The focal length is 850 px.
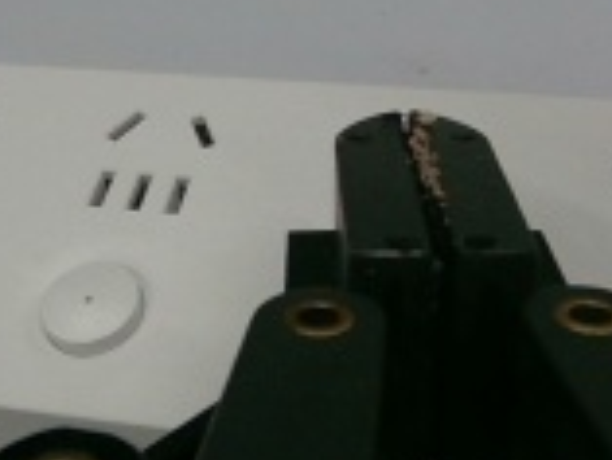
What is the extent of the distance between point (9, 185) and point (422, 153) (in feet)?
0.246

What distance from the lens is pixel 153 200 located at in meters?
0.134

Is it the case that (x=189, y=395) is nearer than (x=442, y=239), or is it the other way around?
(x=442, y=239)

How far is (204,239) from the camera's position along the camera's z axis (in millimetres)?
128

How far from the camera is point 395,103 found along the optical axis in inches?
5.58

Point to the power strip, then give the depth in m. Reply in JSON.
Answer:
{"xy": [17, 239], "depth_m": 0.131}

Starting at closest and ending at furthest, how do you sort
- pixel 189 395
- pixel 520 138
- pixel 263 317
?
pixel 263 317 → pixel 189 395 → pixel 520 138

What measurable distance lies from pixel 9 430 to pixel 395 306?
0.066m

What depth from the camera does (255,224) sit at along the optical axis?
129 mm

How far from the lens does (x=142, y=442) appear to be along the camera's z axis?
113 millimetres

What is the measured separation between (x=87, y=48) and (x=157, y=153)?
8.7 cm

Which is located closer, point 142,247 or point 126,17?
point 142,247

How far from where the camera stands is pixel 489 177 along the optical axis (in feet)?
0.288

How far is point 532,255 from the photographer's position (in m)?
0.076

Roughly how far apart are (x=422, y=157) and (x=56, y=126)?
77mm

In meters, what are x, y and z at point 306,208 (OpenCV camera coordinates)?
(0.000, -0.003, 0.130)

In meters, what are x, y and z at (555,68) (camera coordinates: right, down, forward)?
(0.059, -0.038, 0.195)

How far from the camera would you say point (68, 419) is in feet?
0.370
